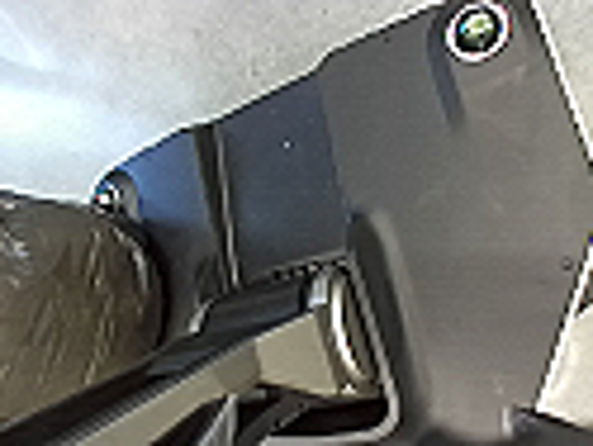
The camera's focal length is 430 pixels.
What's the camera's distance to the trash bag at column 21, row 310?

about 16.1 in

how far away is the surface at column 135, row 211 from the trash bag at column 21, row 310

about 9.6 in

Looking at this photo, what's the depth of the surface at column 500, row 329?

about 15.2 in

how far away is the surface at column 453, row 201 from the camera in this shot

about 16.2 in

Camera-to-surface at column 173, row 268 range?

about 23.2 in

Measure how far the surface at column 500, row 329 and the surface at column 453, row 201 are from each other.

about 5.0 in

